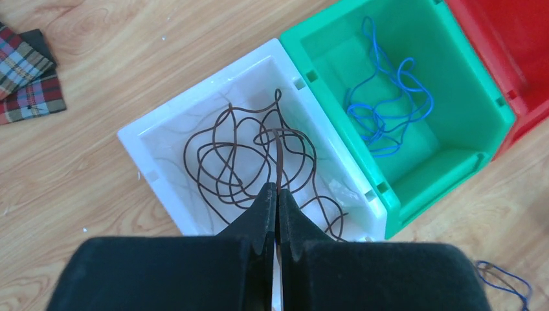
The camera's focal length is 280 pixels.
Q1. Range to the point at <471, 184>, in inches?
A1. 11.1 inches

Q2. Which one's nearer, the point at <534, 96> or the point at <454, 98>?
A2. the point at <454, 98>

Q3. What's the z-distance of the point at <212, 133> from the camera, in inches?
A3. 9.8 inches

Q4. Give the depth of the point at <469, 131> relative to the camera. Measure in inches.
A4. 9.2 inches

